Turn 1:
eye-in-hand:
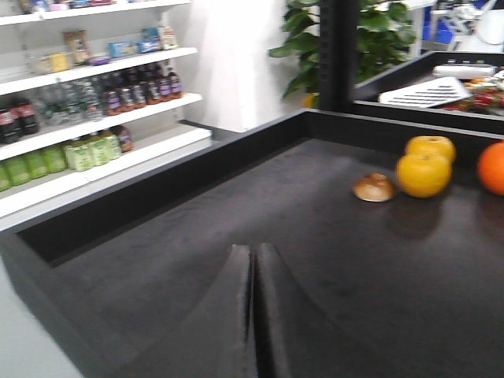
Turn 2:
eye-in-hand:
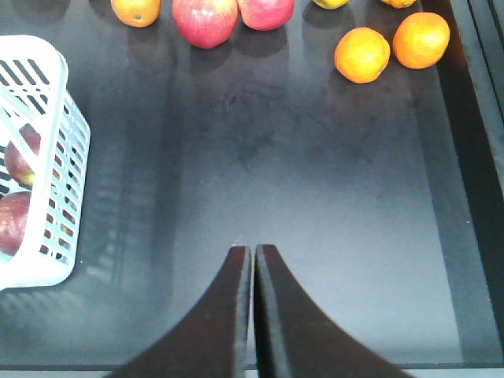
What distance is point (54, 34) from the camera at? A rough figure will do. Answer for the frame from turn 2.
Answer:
62 centimetres
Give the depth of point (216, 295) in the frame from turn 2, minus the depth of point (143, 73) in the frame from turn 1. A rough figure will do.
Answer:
-235 centimetres
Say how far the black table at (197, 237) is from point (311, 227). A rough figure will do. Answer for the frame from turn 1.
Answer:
18 centimetres
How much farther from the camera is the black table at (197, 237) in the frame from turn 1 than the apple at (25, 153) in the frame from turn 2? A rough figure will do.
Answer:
27 centimetres
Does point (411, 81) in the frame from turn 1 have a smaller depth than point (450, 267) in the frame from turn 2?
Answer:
no
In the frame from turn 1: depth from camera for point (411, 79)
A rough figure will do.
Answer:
138 centimetres
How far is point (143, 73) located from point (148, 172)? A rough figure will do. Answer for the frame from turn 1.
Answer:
190 centimetres
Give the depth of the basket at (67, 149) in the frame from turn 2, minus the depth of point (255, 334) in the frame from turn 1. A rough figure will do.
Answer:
35 centimetres
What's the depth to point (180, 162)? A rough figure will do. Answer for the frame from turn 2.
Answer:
53 centimetres
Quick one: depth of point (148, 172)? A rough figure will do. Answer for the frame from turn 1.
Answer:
71 centimetres
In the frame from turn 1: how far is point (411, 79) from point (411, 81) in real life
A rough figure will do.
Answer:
1 centimetre
